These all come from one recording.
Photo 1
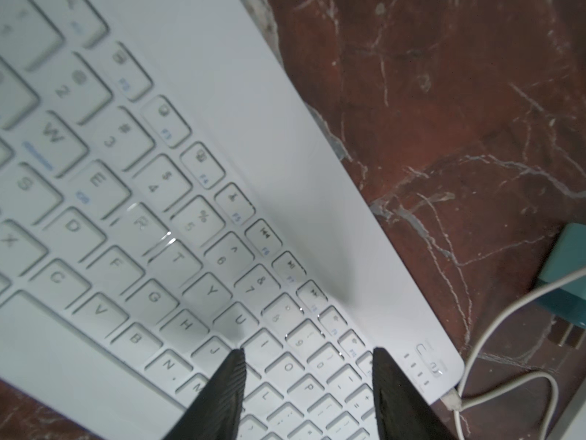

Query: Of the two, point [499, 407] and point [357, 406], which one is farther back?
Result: point [499, 407]
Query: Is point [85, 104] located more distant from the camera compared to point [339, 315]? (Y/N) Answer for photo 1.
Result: N.
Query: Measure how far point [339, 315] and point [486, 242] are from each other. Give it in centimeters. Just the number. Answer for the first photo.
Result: 8
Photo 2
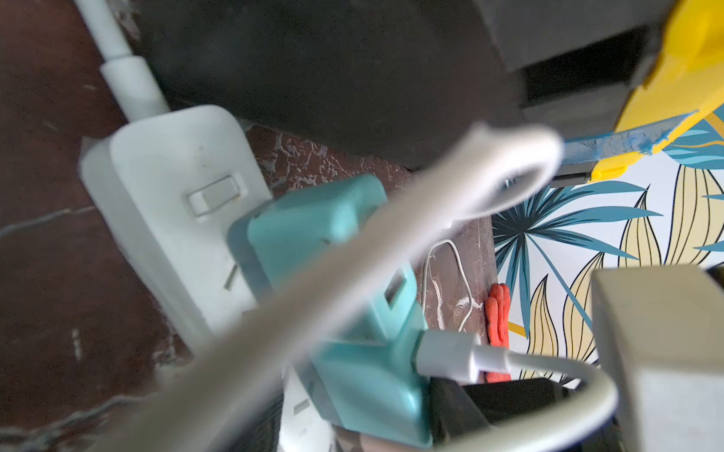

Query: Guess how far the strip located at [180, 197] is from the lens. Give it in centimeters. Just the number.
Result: 8
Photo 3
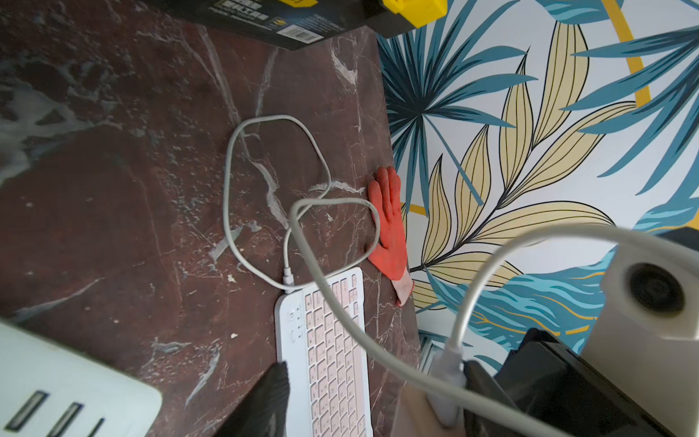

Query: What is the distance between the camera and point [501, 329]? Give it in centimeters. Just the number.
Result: 56
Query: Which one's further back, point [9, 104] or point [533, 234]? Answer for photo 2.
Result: point [533, 234]
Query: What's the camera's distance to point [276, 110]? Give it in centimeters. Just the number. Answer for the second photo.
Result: 11
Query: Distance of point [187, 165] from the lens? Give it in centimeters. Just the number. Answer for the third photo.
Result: 20
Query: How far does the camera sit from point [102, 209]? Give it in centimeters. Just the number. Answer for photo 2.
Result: 8
